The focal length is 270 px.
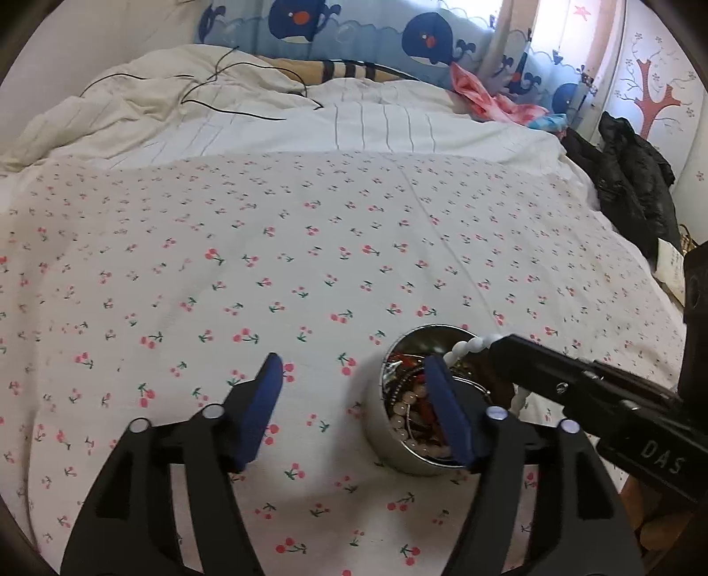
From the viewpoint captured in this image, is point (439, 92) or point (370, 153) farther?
point (439, 92)

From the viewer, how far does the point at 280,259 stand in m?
0.249

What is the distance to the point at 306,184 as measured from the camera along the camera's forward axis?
1.099 ft

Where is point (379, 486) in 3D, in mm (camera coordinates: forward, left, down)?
(142, -17, 127)

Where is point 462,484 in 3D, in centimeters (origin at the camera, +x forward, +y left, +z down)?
(14.8, -8.0, 14.1)

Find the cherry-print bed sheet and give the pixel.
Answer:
(336, 247)

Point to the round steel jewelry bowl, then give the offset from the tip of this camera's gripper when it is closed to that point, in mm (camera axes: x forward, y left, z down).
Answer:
(376, 425), offset (14, -14, 45)

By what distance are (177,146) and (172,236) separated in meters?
0.297

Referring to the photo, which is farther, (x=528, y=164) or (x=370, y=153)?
(x=528, y=164)

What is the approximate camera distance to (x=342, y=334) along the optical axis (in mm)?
212

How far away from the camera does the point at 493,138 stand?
581 millimetres

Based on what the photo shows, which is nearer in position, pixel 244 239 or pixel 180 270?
pixel 180 270

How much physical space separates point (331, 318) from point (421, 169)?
31.3 centimetres

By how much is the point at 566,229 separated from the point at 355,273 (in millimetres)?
416

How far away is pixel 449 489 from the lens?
145 millimetres

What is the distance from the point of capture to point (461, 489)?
146 millimetres

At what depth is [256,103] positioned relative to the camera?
0.517m

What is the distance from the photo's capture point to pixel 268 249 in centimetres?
25.5

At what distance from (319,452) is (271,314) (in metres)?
0.110
